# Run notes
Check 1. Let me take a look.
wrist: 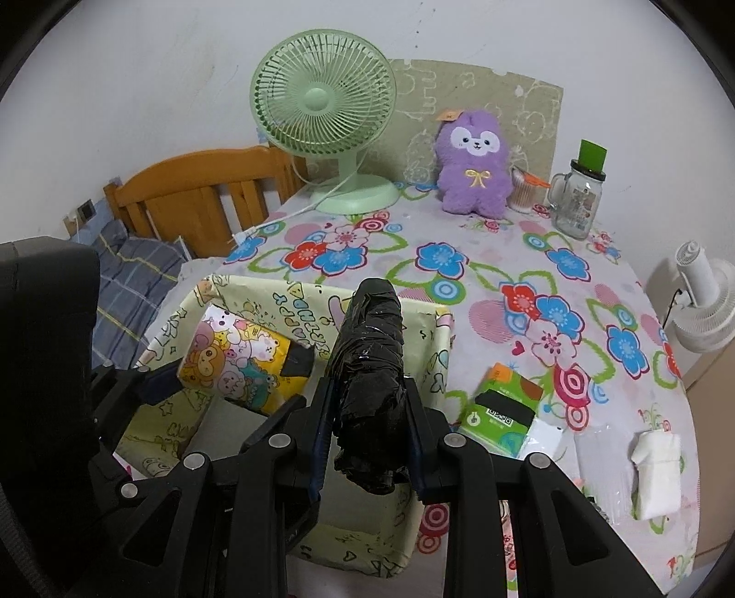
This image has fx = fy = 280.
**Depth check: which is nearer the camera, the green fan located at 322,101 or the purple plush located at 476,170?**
green fan

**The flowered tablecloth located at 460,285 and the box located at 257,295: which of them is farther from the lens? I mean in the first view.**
flowered tablecloth

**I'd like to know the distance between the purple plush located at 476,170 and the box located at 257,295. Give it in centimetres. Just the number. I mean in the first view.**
41.0

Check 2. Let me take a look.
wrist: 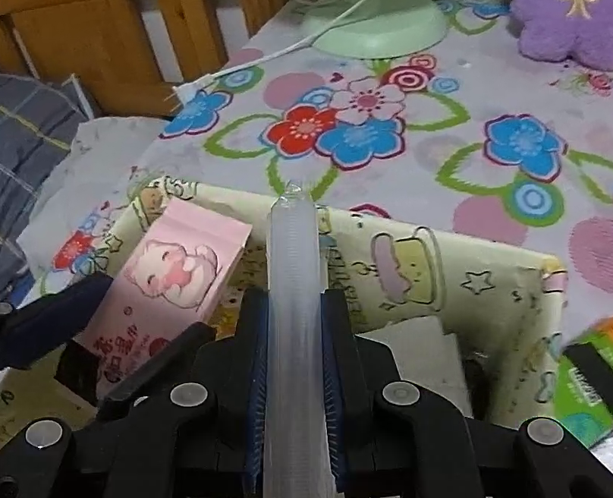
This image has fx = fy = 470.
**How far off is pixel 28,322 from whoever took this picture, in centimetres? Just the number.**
13.4

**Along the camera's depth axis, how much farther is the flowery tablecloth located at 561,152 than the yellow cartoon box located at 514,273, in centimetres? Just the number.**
16.0

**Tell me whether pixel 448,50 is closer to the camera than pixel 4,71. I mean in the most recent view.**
Yes

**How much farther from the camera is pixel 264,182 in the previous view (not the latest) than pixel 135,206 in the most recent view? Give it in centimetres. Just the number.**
42.9

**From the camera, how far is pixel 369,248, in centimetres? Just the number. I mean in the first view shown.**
39.6

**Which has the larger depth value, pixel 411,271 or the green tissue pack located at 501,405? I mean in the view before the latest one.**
pixel 411,271

